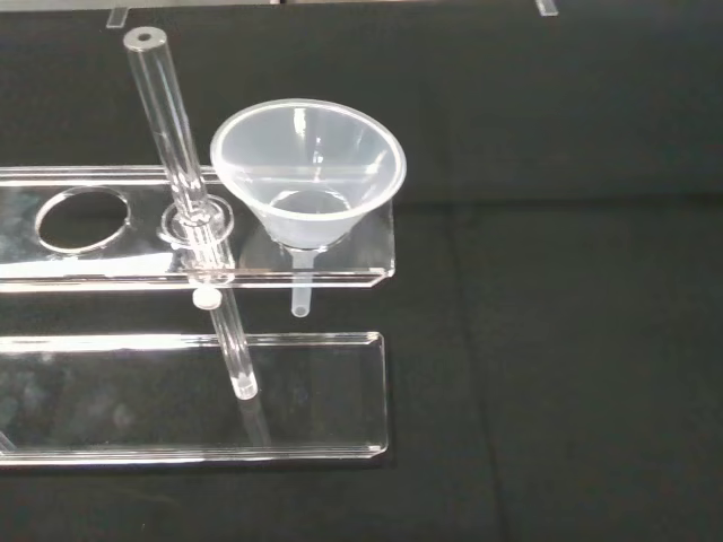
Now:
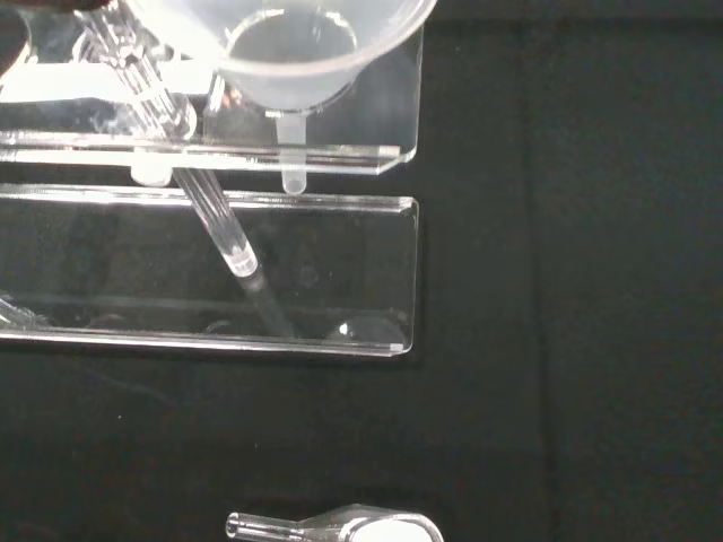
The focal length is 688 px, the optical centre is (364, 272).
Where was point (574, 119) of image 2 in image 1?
[495, 271]
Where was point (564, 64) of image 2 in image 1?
[484, 233]
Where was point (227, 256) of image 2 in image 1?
[235, 381]
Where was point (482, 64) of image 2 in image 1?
[423, 235]
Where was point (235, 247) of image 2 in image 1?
[241, 374]
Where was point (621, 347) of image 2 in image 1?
[550, 439]
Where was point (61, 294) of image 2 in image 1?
[91, 424]
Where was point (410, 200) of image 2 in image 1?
[376, 334]
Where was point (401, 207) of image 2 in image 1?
[369, 340]
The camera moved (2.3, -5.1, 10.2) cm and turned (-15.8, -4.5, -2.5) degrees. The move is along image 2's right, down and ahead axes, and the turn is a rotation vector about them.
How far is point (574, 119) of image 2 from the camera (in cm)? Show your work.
In image 1: (495, 271)
Lens distortion: small
With the camera's turn undone = (495, 271) rotated by (15.8, 4.5, 2.5) degrees = (563, 82)
Disparity in y = 82 - 119 = -37 px
Pixels from centre = 82 - 272 = -190 px
Depth = (focal length · move down - pixels from centre · move ahead) / disparity = (688 · (-5.1) - (-190) · 10.2) / (-37) = (-3508.8 - (-1938)) / (-37) = -1570.8 / (-37) = 42.5 cm
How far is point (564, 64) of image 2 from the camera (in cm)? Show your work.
In image 1: (484, 233)
Lens distortion: small
With the camera's turn undone = (484, 233) rotated by (15.8, 4.5, 2.5) degrees = (555, 39)
Disparity in y = 39 - 64 = -25 px
Pixels from centre = 39 - 272 = -233 px
Depth = (focal length · move down - pixels from centre · move ahead) / disparity = (688 · (-5.1) - (-233) · 10.2) / (-25) = (-3508.8 - (-2376.6)) / (-25) = -1132.2 / (-25) = 45.3 cm
